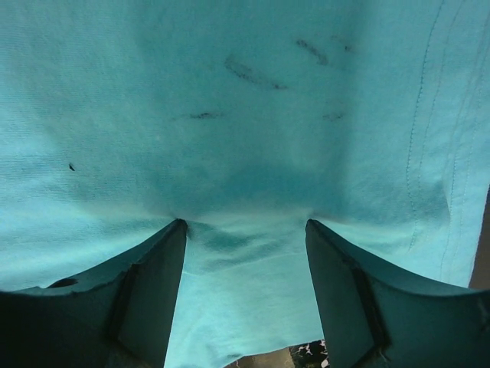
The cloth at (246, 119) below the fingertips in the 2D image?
No.
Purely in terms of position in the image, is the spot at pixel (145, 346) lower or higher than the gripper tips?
Lower.
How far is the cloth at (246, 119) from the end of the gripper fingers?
2.2 in.
